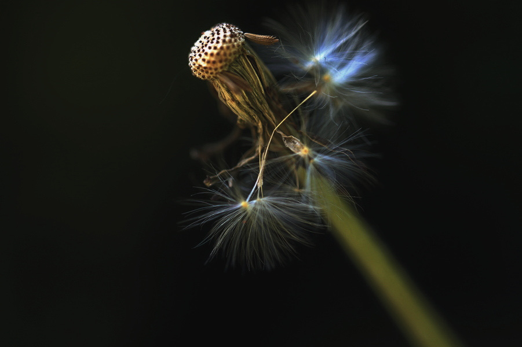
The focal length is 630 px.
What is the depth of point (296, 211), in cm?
6.0
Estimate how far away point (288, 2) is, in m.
0.079
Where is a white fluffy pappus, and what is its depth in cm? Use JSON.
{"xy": [255, 226], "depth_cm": 6.2}
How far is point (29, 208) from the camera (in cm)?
8.1
